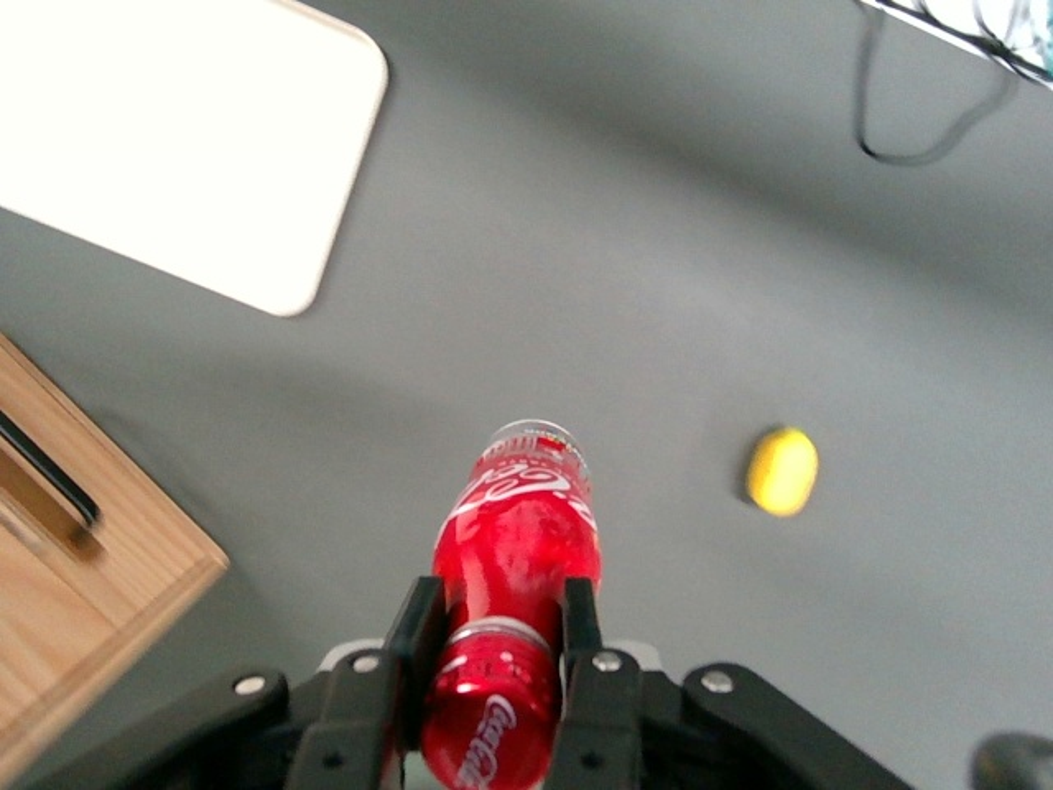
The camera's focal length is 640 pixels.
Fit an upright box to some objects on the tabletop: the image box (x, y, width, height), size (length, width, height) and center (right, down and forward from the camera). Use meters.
1. yellow oval object: [747, 428, 72, 89]; [0.102, 0.059, 0.053]; [0.254, 0.085, 0.636] m

